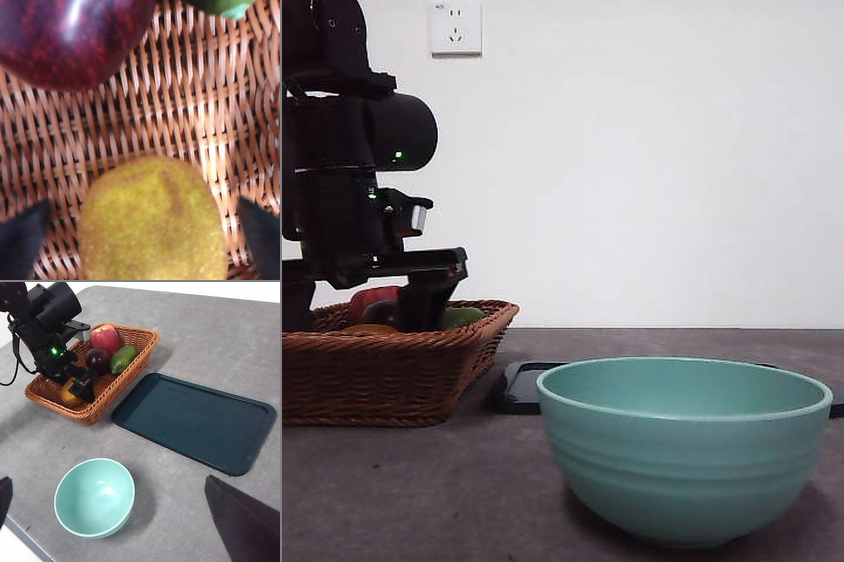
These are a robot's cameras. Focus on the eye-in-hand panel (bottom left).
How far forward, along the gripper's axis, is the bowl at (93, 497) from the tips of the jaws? about 245 millimetres
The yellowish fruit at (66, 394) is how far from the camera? about 541 millimetres
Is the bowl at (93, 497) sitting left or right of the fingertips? left
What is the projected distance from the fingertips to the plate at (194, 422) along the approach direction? about 345 millimetres
